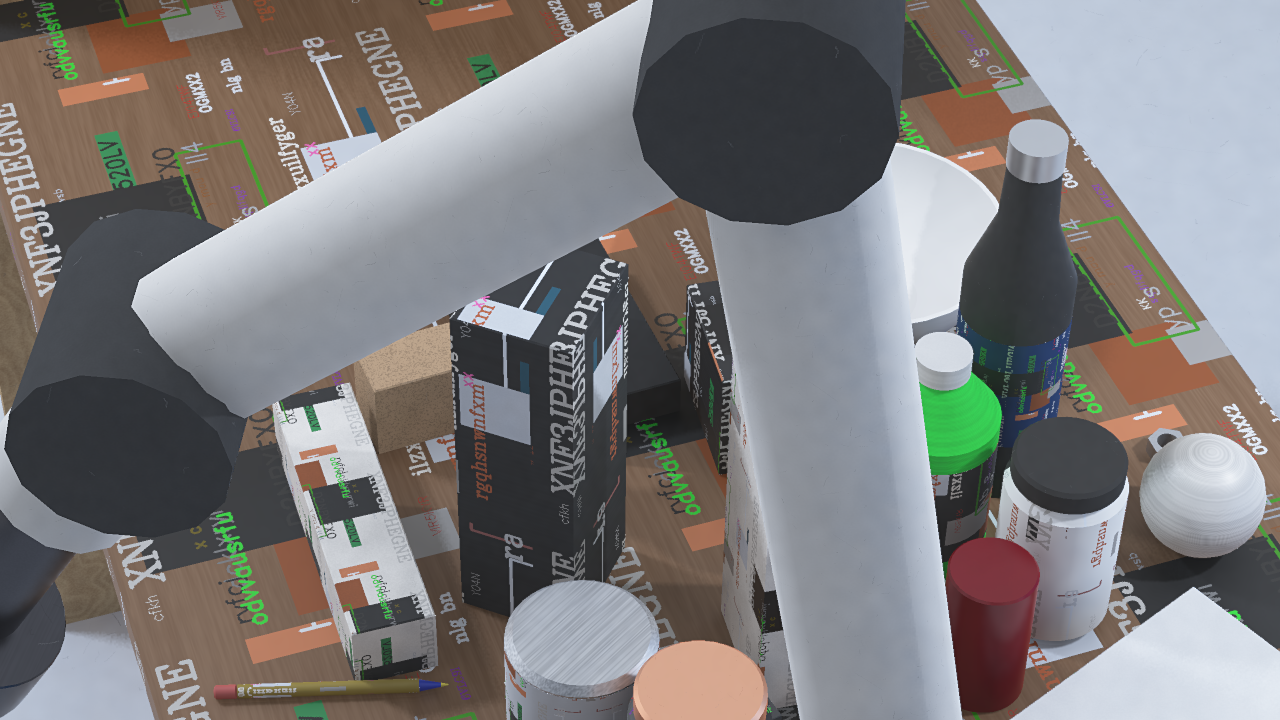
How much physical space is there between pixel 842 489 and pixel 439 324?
2.464 feet

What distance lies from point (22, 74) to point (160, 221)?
2.907 ft

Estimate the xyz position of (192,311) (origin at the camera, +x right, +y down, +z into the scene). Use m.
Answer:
(-0.150, -0.016, 0.985)

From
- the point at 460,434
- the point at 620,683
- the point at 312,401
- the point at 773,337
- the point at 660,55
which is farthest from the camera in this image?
the point at 312,401

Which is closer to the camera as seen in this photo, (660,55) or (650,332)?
(660,55)

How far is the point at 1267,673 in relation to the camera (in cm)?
149.2

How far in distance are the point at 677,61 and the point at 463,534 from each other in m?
0.696

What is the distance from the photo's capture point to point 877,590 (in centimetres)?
102.7

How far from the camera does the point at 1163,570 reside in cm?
158.4

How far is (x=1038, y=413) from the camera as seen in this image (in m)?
1.582

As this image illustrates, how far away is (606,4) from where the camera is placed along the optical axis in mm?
1943

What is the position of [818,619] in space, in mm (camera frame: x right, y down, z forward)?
(63, 92, 1043)

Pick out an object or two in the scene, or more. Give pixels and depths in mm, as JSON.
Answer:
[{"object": "box", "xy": [541, 430], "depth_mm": 1447}, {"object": "pen", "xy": [324, 688], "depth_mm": 1510}]

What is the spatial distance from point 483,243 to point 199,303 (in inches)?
4.37

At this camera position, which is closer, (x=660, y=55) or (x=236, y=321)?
(x=660, y=55)

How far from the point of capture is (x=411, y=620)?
59.02 inches

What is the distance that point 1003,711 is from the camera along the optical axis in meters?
1.512

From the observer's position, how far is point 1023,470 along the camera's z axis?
1.480 metres
